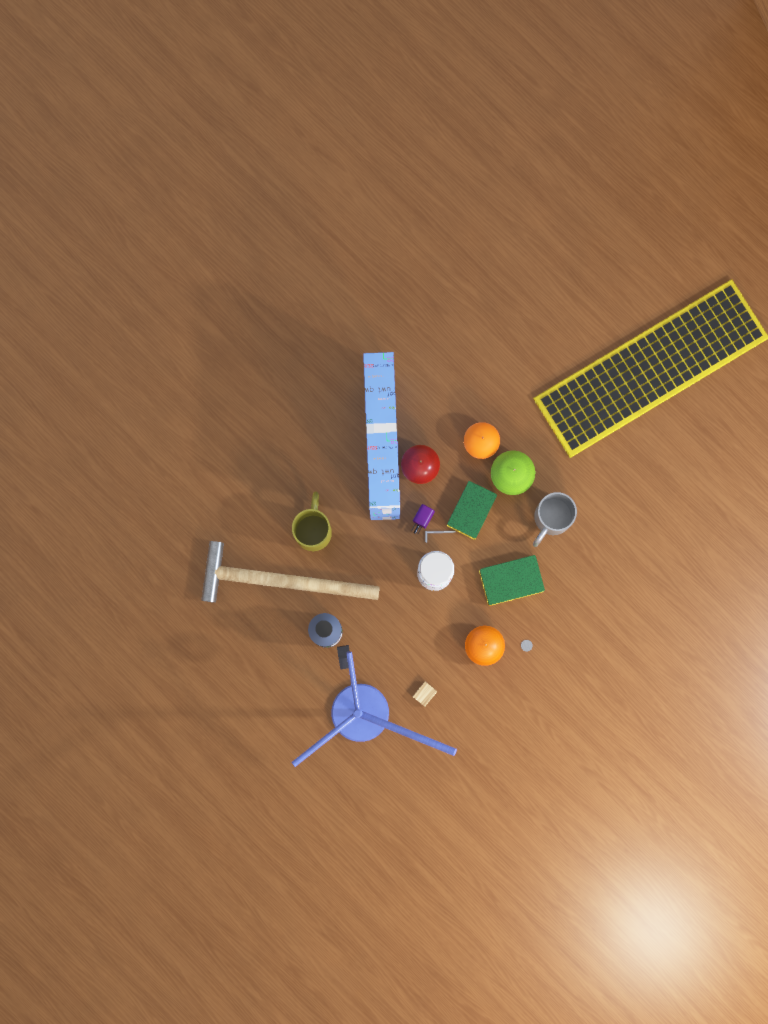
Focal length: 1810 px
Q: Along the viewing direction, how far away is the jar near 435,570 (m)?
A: Around 3.20 m
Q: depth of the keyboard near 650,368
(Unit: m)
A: Around 3.36 m
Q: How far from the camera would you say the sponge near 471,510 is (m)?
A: Around 3.31 m
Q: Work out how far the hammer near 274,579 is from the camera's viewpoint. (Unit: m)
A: Around 3.31 m
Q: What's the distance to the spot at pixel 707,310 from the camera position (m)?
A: Around 3.37 m
